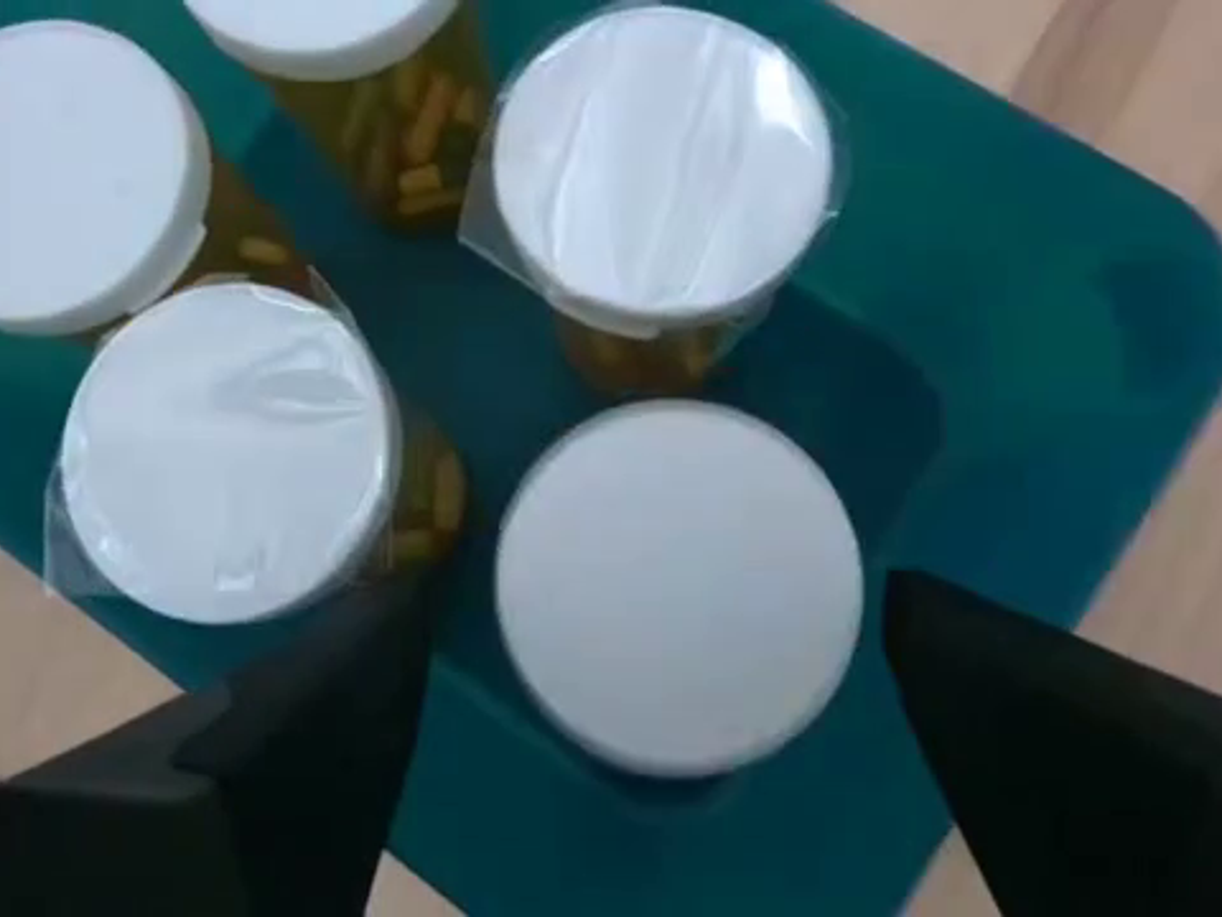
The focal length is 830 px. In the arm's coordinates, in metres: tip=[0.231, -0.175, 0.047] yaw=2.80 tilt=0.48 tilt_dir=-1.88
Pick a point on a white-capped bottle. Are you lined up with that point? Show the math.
White-capped bottle: at (678, 584)
Where the gripper would land: (663, 610)
Error right in the picture ≈ 0.001 m
Error up in the picture ≈ 0.003 m
Picture right, in the arm's axes = (cos(yaw), sin(yaw)) = (cos(2.80), sin(2.80)) = (-0.942, 0.335)
Picture up, in the arm's axes = (-sin(yaw), cos(yaw)) = (-0.335, -0.942)
Move = error right * picture right + error up * picture up = 0.001 * (-0.942, 0.335) + 0.003 * (-0.335, -0.942) = (-0.002, -0.002) m
Goal = tip + move = (0.231, -0.175) + (-0.002, -0.002) = (0.229, -0.177) m
Distance to move = sqrt((-0.002)^2 + (-0.002)^2) = 0.003 m
Lined up (within 0.02 m)? 0.003 < 0.02, so yes
